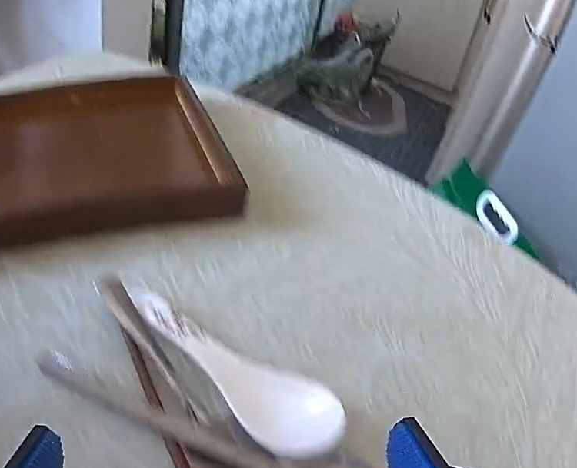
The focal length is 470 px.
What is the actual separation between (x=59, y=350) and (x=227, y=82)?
1.203 meters

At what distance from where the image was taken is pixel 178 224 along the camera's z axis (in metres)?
0.299

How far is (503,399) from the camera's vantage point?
255 millimetres

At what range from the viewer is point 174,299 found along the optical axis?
25.8cm

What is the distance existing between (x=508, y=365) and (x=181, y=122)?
0.306m

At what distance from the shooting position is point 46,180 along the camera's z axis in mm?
297

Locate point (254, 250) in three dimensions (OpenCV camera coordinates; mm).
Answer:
(-22, 11, 299)

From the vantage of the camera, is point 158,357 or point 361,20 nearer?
point 158,357

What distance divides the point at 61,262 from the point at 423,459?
0.237 metres

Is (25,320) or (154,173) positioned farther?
(154,173)

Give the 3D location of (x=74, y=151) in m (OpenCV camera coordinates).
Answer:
(-0.157, -0.065, 0.324)

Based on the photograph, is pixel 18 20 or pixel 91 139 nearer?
pixel 91 139

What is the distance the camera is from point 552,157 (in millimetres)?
723

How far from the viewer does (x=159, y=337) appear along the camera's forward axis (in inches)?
9.34

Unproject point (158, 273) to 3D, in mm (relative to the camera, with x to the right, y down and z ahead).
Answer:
(-76, 23, 269)

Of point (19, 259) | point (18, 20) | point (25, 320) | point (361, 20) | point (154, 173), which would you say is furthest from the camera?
point (361, 20)

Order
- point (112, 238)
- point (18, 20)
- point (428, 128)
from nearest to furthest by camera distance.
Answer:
point (112, 238) < point (18, 20) < point (428, 128)

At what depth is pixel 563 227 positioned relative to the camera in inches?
30.33

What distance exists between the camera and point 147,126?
36.3cm

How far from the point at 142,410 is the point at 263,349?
7.3 centimetres

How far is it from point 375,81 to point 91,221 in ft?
6.408

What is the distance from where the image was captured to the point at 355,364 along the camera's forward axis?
0.252 m

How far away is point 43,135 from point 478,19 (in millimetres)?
1941
